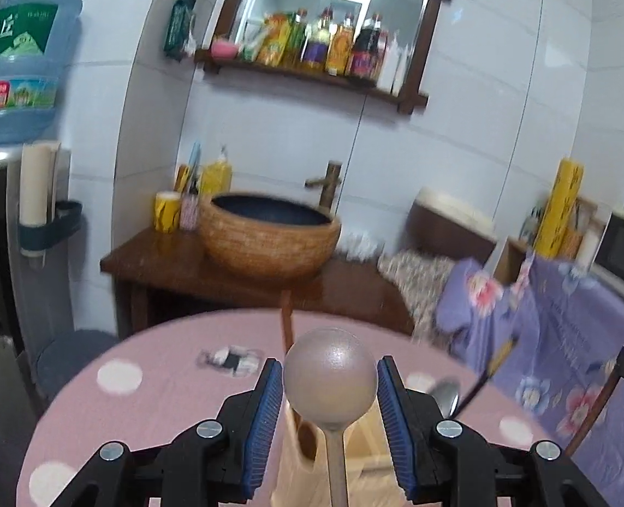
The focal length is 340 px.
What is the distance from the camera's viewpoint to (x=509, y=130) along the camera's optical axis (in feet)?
3.425

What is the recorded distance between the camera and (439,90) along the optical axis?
1012mm

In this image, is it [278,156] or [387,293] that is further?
[278,156]

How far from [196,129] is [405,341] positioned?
3.118 ft

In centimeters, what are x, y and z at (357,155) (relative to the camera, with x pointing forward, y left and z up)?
(109.7, -15.2, 33.3)

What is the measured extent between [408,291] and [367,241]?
0.866ft

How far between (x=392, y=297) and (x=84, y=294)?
2.920 ft

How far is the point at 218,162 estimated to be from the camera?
104.7 cm

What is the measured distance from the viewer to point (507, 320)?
0.741m

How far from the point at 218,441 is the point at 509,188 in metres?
1.344

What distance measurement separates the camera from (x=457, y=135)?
1.063m

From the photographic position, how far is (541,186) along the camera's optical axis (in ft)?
3.637

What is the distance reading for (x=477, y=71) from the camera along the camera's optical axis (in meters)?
0.976

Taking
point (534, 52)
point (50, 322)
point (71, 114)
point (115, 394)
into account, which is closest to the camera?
point (115, 394)

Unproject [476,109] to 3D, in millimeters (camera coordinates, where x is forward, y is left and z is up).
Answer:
(1026, -582, 531)

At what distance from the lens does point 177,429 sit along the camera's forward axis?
1.142 feet

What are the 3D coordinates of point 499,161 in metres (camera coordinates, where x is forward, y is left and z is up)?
(1.086, -0.694, 0.359)

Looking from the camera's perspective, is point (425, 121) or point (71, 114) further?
point (425, 121)

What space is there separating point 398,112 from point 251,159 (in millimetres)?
519

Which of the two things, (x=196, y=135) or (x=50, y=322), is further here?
(x=196, y=135)

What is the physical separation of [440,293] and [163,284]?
711 mm

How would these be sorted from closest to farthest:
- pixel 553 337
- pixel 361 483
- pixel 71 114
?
pixel 361 483, pixel 71 114, pixel 553 337

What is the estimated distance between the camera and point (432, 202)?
949mm
